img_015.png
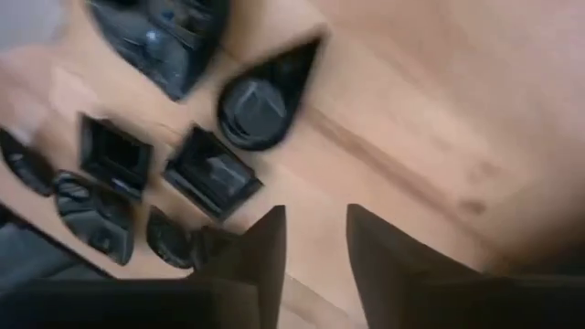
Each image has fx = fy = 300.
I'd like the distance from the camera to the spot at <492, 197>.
Roughly 17.2 centimetres.
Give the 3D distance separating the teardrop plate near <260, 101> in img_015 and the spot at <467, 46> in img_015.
Roughly 10.8 centimetres.
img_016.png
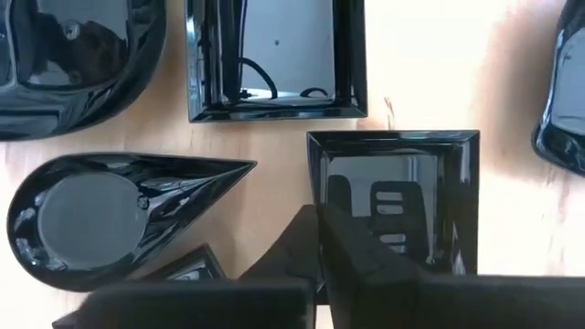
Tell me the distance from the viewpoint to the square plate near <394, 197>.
Roughly 11.0 centimetres.
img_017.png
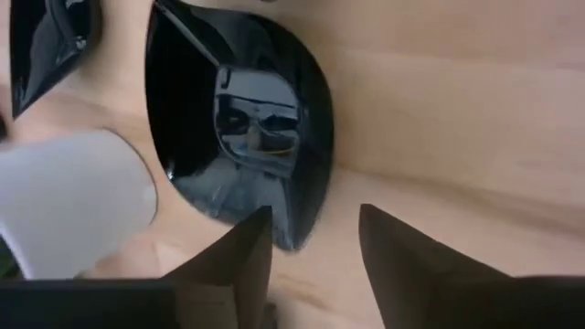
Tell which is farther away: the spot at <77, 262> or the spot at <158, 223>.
The spot at <158, 223>.
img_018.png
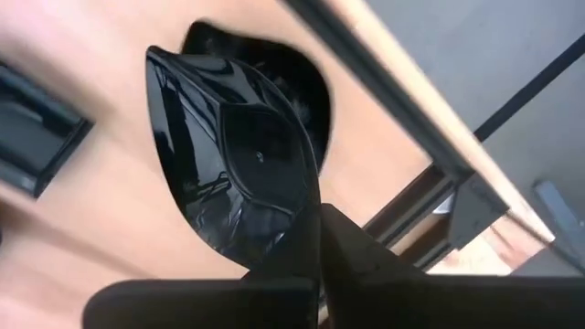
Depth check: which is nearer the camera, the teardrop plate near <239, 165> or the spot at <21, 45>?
The teardrop plate near <239, 165>.
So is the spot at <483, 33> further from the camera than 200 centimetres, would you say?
No.
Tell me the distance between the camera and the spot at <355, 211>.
Roughly 22.1 centimetres.
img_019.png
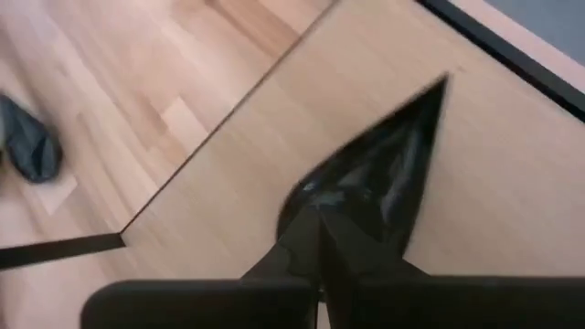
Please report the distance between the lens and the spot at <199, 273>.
Roughly 15.4 centimetres.
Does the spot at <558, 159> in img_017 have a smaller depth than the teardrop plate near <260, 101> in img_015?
Yes.
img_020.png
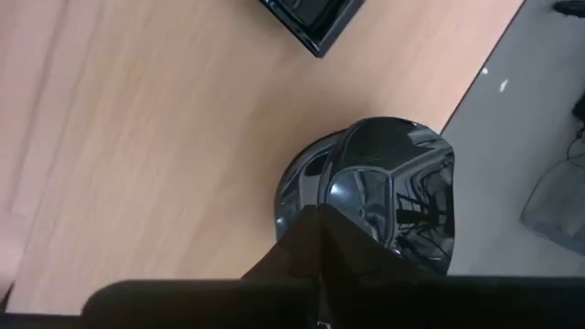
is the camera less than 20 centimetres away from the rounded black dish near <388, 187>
Yes.
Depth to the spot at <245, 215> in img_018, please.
Roughly 13.2 centimetres.
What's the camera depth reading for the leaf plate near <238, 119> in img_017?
Roughly 11.9 centimetres.
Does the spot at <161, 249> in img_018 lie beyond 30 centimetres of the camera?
No.
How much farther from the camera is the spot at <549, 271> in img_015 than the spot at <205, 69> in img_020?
4.4 centimetres.
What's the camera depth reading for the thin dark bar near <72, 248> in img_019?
Roughly 14.8 centimetres.
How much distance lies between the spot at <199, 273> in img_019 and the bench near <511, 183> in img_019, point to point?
Roughly 14.7 centimetres.
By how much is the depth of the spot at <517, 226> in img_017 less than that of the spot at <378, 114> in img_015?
5.8 centimetres.
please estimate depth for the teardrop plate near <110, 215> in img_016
Roughly 10.6 centimetres.
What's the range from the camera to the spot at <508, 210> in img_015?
Roughly 17.4 centimetres.
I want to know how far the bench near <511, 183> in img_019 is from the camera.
Roughly 11.3 centimetres.
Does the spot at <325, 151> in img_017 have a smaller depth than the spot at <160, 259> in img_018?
Yes.
